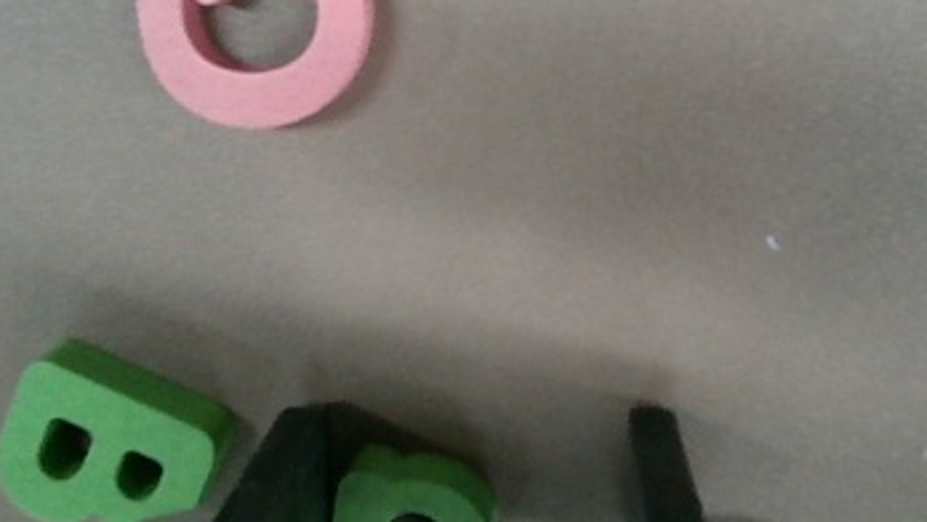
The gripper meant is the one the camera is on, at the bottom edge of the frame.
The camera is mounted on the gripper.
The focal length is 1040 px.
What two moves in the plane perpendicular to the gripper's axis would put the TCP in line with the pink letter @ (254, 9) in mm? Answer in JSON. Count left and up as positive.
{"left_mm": 31, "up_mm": 78}
